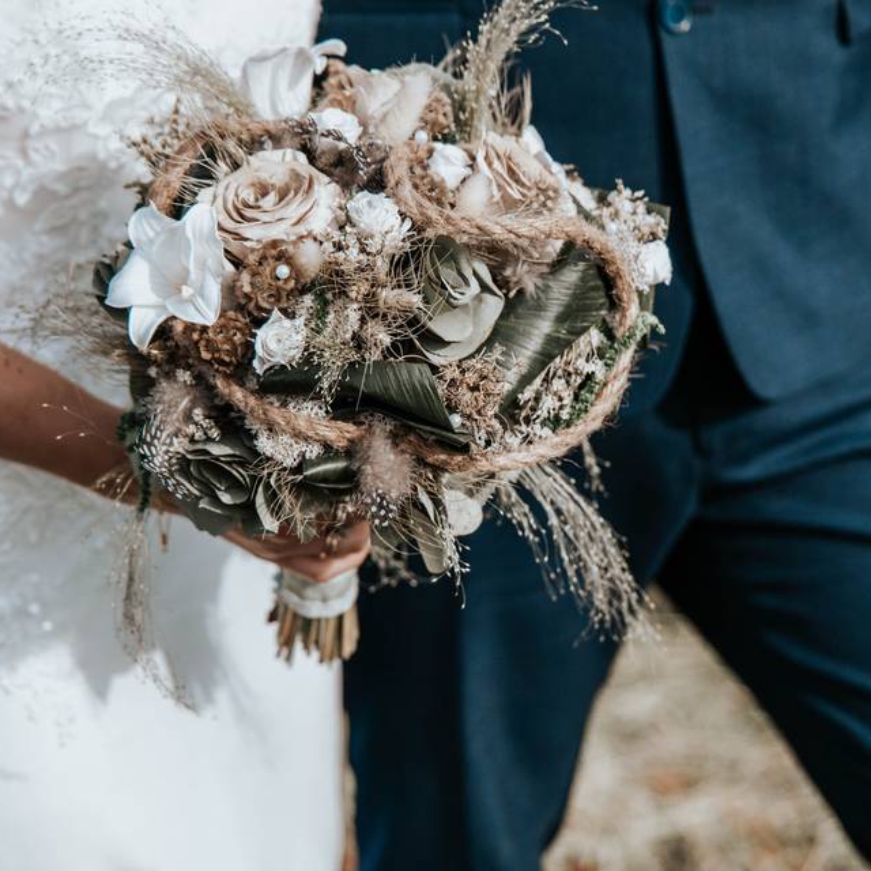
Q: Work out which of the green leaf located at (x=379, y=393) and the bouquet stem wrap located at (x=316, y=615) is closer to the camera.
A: green leaf
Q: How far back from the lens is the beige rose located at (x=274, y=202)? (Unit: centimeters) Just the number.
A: 97.0
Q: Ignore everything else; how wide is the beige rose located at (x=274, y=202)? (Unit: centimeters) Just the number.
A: 6.1
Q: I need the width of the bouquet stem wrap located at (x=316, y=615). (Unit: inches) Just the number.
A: 2.0
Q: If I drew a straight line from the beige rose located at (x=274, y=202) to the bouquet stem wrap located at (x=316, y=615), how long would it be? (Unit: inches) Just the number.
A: 12.3
